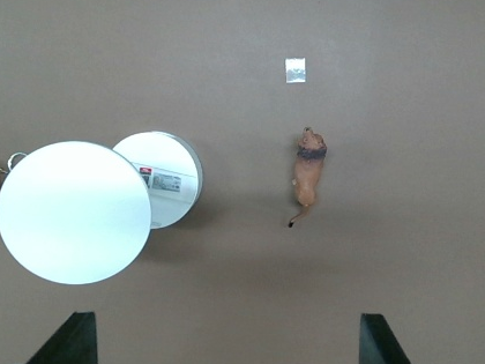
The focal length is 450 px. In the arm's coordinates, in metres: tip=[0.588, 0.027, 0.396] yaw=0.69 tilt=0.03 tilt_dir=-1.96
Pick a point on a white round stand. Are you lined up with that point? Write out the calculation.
White round stand: at (73, 201)
Spot straight below the gripper: (258, 170)
Gap right in the image ~ -0.140 m
Gap up in the image ~ 0.008 m, ignoring height (the point only appears below the landing spot because of the viewpoint)
Image right, in the arm's axes = (cos(yaw), sin(yaw)) = (cos(0.69), sin(0.69)) = (0.771, 0.637)
Image up, in the arm's axes = (-sin(yaw), cos(yaw)) = (-0.637, 0.771)
Move = gap right * image right + gap up * image up = -0.140 * (0.771, 0.637) + 0.008 * (-0.637, 0.771) = (-0.113, -0.083) m
Target = tip + move = (0.588, 0.027) + (-0.113, -0.083) = (0.475, -0.056) m
Length of the move = sqrt((-0.113)**2 + (-0.083)**2) = 0.140 m
Lined up (within 0.02 m)? 0.140 >= 0.02, so no
